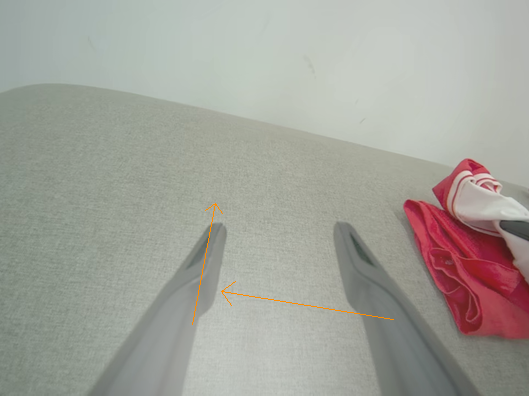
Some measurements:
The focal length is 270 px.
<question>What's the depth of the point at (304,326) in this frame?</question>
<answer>6.7 in</answer>
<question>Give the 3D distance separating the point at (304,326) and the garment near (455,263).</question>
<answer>5.7 in</answer>
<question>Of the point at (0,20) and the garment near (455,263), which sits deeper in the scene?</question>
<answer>The point at (0,20)</answer>
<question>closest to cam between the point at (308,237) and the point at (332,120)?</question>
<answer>The point at (308,237)</answer>
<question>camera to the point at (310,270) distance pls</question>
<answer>7.9 in</answer>
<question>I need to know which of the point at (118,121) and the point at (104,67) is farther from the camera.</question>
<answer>The point at (104,67)</answer>
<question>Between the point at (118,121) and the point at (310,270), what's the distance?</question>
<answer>11.2 in</answer>
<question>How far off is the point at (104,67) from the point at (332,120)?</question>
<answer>20.3 in</answer>
